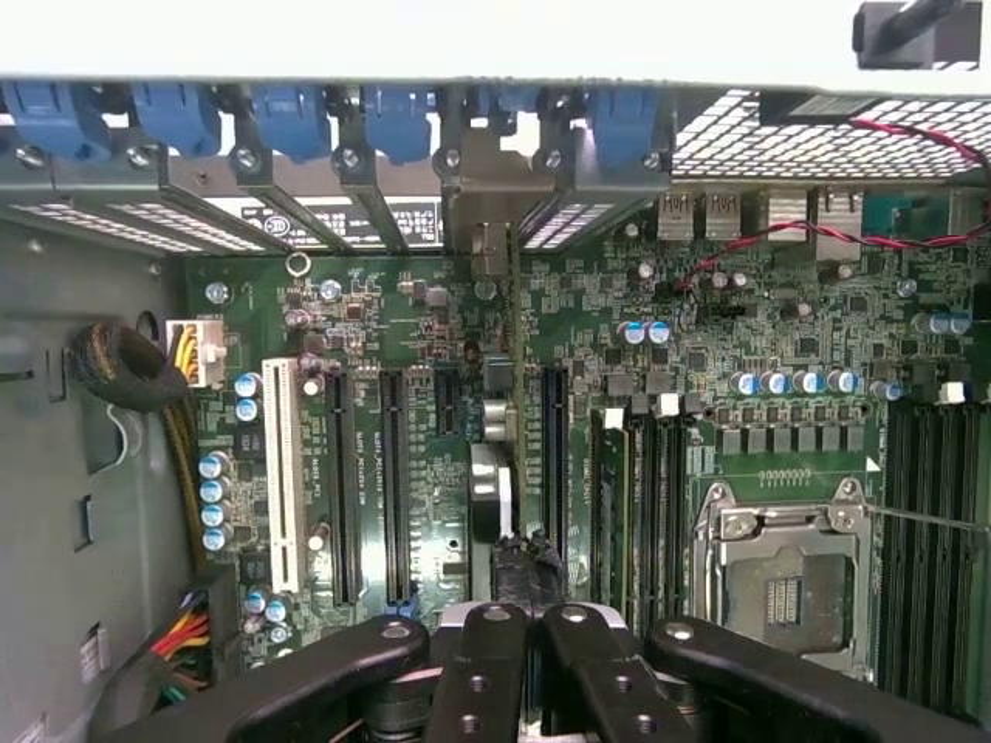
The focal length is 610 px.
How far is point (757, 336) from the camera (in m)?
0.24
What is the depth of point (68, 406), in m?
0.17
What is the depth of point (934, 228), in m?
0.23
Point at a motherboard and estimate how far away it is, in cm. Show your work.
Pixel: (734, 441)
Edges: (198, 414), (979, 463)
Size in pixels = √((979 − 198)² + (463 − 414)²) = 783 px
Actual size ≈ 31.5 cm
Depth = focal length × actual size ÷ size in pixels = 610 × 31.5 ÷ 783 = 24.5 cm
